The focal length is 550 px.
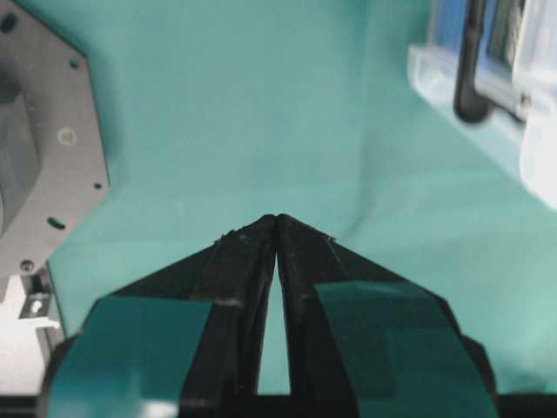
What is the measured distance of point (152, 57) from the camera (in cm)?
34.1

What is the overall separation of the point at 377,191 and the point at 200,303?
341mm

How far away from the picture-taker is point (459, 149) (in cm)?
41.3

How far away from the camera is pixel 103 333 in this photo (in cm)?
8.0

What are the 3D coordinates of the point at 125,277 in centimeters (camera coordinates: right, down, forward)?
(-10.9, 5.5, 41.8)

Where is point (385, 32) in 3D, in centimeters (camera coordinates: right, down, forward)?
(7.5, -11.2, 36.0)

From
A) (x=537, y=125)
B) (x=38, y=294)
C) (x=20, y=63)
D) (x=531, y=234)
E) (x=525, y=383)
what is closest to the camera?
(x=537, y=125)

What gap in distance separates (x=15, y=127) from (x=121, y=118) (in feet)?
0.211

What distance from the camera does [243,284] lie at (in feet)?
0.345

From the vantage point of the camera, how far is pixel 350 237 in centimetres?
43.6

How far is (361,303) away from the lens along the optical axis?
0.093 meters

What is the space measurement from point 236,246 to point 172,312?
40mm

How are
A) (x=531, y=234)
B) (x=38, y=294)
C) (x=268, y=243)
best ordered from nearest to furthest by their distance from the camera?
(x=268, y=243) < (x=38, y=294) < (x=531, y=234)

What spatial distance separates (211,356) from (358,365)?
2.2cm

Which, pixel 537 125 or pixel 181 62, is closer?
pixel 537 125

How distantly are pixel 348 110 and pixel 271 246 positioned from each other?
0.251 metres

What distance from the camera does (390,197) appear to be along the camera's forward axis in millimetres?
424

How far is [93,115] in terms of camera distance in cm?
34.0

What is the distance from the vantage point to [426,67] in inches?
14.01

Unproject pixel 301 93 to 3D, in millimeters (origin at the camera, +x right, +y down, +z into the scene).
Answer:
(21, -74, 370)

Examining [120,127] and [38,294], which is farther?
[38,294]

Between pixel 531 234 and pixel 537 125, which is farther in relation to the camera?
pixel 531 234

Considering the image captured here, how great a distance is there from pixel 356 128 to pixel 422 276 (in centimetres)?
15.5
